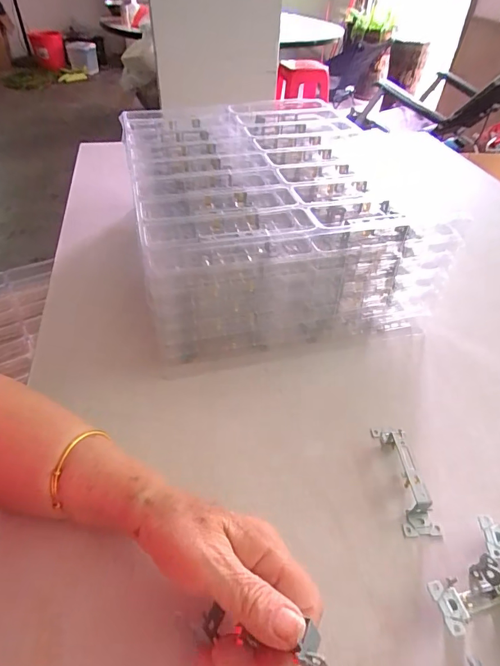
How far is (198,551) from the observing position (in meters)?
0.23

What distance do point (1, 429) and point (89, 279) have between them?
30.7 cm

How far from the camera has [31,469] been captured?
30.7 centimetres

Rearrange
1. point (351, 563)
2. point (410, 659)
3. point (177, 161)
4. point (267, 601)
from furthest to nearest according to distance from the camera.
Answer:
1. point (177, 161)
2. point (351, 563)
3. point (410, 659)
4. point (267, 601)

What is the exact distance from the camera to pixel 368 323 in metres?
0.51

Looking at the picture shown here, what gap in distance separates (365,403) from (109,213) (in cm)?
57.2

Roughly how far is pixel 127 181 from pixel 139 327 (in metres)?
0.40

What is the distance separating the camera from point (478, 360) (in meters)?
0.52

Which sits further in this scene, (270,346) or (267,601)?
(270,346)

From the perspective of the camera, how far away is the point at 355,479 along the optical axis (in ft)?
1.24

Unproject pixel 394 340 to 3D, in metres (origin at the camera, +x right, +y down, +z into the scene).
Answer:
(0.186, 0.010, 0.517)

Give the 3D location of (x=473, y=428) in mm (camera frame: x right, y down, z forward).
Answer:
(244, 104, 438)

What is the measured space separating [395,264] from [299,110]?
0.36 m

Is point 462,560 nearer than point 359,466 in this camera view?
Yes

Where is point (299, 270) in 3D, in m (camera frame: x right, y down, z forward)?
(0.049, -0.063, 0.405)

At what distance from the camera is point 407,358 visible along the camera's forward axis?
501 millimetres

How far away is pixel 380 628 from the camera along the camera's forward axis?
29.2 cm

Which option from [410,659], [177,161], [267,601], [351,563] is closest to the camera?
[267,601]

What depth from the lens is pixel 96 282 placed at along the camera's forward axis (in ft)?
1.92

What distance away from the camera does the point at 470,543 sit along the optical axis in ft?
1.09

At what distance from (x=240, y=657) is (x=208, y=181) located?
1.492ft

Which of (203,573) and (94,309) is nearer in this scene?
(203,573)

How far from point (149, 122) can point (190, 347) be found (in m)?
0.40
